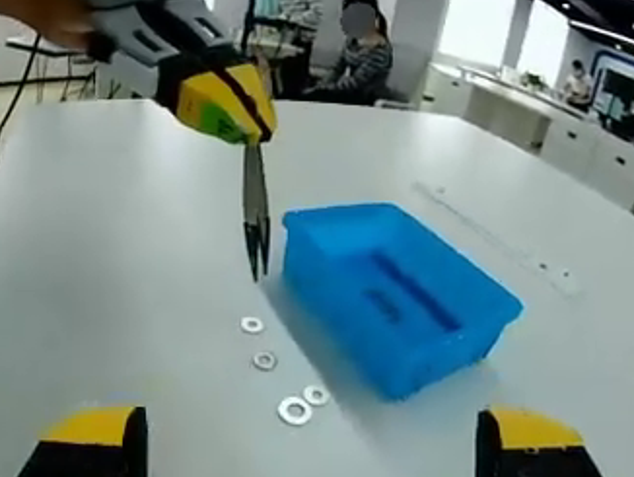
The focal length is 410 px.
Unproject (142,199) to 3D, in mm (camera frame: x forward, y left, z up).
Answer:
(409, 185, 41)

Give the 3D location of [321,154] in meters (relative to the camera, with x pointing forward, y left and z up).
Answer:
(0.633, -0.008, 0.131)

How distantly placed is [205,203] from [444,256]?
25.1 centimetres

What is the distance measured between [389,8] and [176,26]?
4355mm

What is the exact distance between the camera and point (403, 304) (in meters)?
0.34

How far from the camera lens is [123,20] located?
196 mm

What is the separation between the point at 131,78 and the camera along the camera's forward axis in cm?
19.7

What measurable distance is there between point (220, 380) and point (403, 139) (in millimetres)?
696

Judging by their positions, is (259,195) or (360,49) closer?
(259,195)

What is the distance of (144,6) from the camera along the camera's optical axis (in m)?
0.21

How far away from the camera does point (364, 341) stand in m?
0.26

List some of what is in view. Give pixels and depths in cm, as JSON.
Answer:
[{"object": "tweezers", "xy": [253, 209], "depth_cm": 23.2}, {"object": "washers", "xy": [265, 359], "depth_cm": 26.1}, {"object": "container", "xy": [395, 296], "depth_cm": 34.5}]

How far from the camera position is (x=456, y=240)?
465mm

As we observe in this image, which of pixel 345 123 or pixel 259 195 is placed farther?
pixel 345 123

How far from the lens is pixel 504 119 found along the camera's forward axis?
9.987 feet

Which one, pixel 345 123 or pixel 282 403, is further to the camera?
pixel 345 123

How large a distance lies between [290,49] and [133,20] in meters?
2.31

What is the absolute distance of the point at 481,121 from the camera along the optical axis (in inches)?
119.59
